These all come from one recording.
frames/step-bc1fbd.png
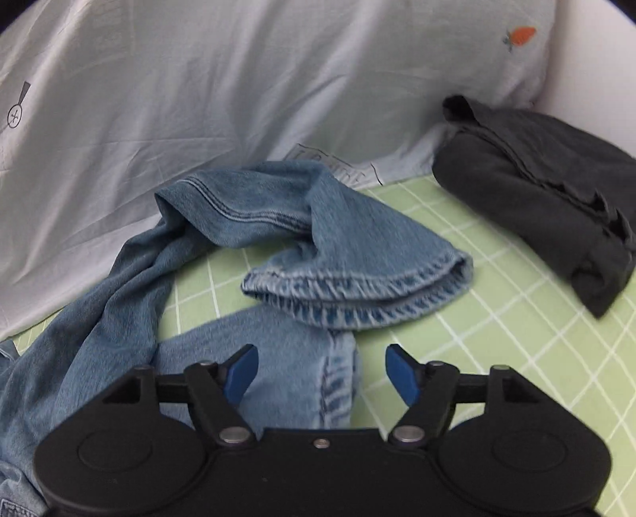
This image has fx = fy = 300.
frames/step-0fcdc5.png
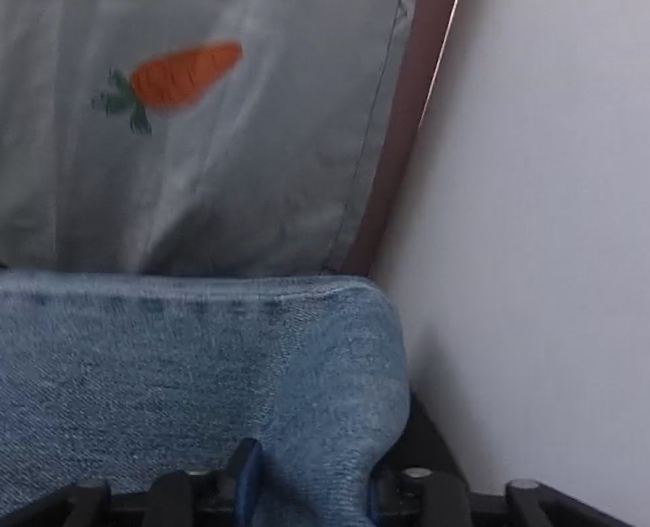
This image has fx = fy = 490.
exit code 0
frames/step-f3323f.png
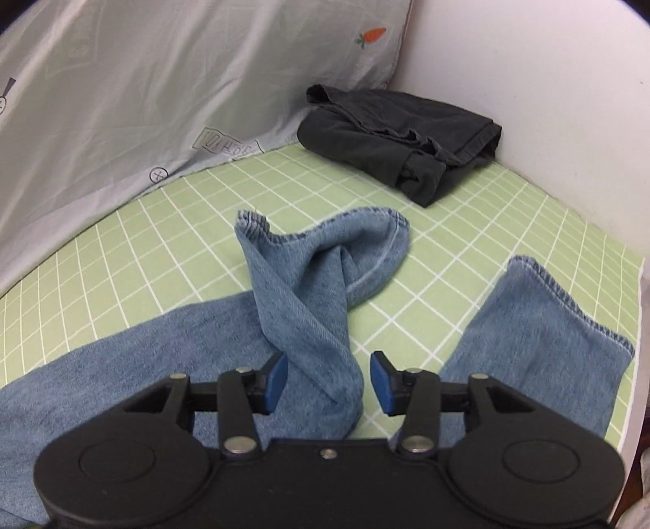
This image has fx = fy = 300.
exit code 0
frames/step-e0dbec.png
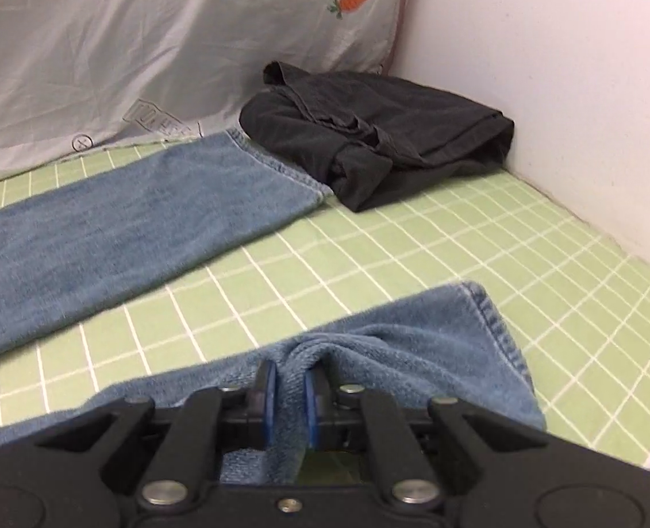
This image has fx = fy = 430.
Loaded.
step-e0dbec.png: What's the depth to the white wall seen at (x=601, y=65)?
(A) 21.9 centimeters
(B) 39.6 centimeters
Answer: B
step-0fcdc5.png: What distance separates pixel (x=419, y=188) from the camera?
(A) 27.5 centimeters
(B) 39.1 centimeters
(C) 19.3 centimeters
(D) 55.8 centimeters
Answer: A
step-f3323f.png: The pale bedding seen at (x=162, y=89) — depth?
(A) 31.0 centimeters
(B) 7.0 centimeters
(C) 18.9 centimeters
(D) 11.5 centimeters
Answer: A
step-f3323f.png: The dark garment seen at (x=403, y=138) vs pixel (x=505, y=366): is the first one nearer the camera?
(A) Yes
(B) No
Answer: B
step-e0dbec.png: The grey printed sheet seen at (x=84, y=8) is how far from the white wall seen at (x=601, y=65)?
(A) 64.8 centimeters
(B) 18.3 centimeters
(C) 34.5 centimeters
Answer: A
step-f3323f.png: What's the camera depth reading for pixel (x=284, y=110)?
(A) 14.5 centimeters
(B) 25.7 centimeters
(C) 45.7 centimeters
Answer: C
